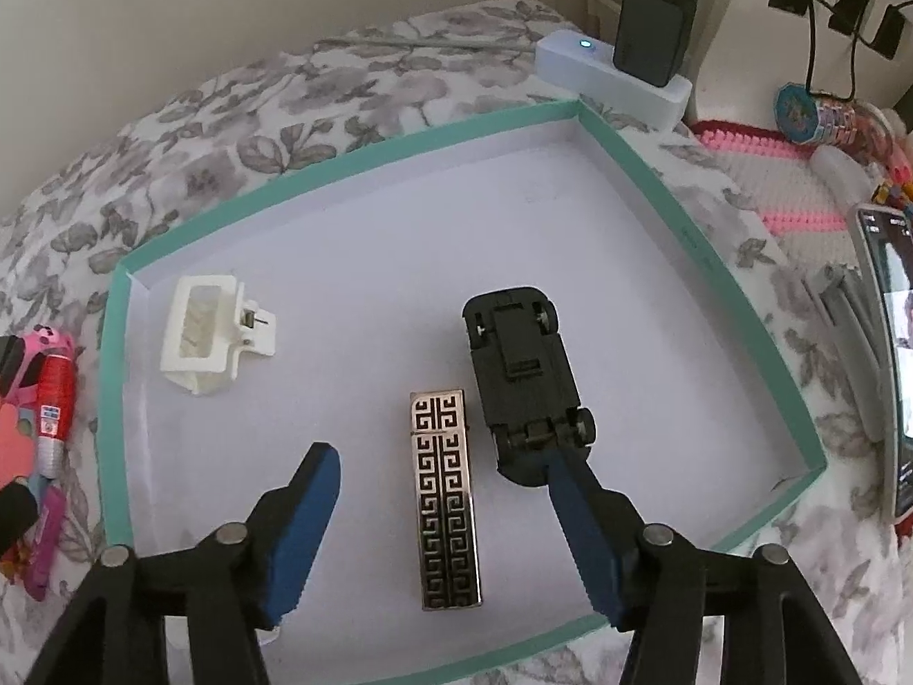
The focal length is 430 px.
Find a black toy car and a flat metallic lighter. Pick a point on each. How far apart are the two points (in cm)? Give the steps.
Black toy car: pixel (522, 377), depth ≈ 14.4 cm
Flat metallic lighter: pixel (444, 498), depth ≈ 13.7 cm
Offset across the image ≈ 4.9 cm
Depth offset = 14.4 − 13.7 = 0.7 cm
Total distance = √(offset across the image² + depth offset²) = √(4.9² + 0.7²) = 4.9 cm
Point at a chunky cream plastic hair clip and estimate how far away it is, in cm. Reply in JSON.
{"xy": [211, 332], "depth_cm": 16.7}
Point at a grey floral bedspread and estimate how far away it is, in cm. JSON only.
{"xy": [307, 87], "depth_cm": 29.7}
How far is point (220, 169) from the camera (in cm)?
25.2
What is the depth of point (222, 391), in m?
0.181
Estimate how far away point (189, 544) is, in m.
0.150
